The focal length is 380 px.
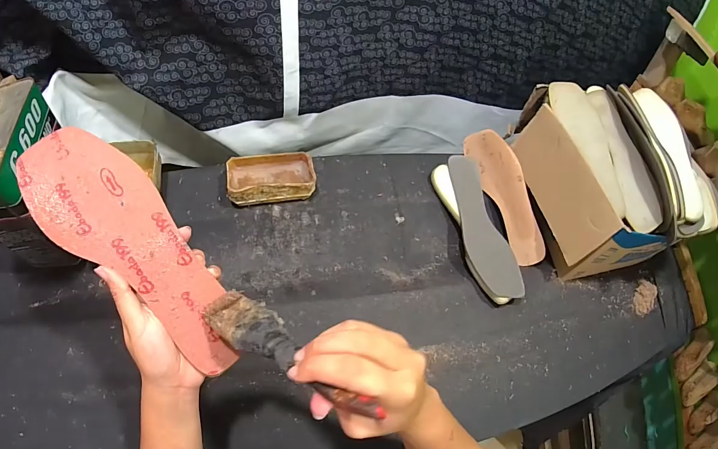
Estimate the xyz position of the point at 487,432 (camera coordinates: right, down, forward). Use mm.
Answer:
(192, 274, 446)

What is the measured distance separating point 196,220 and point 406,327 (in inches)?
13.29

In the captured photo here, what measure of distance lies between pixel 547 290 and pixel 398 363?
0.466 m

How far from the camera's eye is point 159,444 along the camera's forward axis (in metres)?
0.252

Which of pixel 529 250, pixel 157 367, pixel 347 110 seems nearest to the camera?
pixel 157 367

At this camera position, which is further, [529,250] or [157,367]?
[529,250]

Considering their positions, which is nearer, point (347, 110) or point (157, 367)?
point (157, 367)

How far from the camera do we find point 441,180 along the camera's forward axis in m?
0.615

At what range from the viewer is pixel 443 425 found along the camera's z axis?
0.914 ft

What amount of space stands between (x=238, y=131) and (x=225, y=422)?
20.55 inches

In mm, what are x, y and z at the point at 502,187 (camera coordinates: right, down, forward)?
(251, -68, 626)

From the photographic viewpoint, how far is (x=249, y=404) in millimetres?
412

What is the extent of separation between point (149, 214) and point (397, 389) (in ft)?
0.712

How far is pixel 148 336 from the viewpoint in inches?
9.21

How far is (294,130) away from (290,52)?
0.635 feet

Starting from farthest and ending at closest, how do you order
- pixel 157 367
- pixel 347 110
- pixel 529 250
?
pixel 347 110 > pixel 529 250 > pixel 157 367

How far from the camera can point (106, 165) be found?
24.2 centimetres

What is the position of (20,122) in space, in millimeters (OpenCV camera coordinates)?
(-368, -134, 289)

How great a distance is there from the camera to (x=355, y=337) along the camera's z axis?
0.707ft

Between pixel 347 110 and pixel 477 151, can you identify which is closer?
pixel 477 151

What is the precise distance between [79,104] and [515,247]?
84.2cm

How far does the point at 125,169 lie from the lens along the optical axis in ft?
0.822

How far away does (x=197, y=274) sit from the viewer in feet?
0.898
